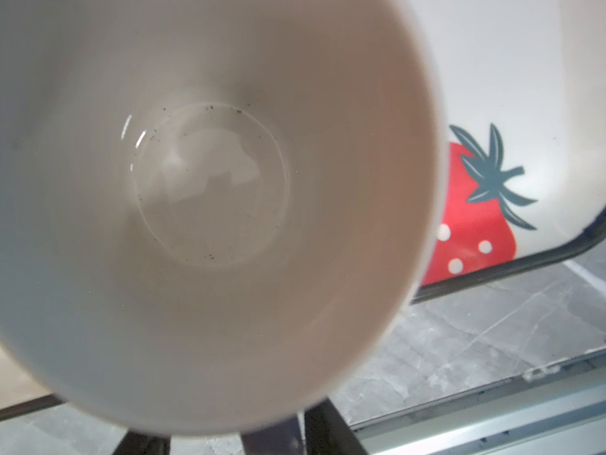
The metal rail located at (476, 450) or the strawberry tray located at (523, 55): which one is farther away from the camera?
Looking at the metal rail located at (476, 450) and the strawberry tray located at (523, 55), the one further back is the metal rail.

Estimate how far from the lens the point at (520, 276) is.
The estimated depth of the point at (520, 276) from the camera is 18.2 cm.

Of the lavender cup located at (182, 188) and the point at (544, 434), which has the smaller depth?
From the camera's viewpoint, the closer of the lavender cup located at (182, 188) and the point at (544, 434) is the lavender cup located at (182, 188).

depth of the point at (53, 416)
The point at (53, 416) sits 12.8 cm from the camera.

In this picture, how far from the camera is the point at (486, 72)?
From the lens, the point at (486, 72) is about 15.7 cm away.

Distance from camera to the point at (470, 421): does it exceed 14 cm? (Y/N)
Y

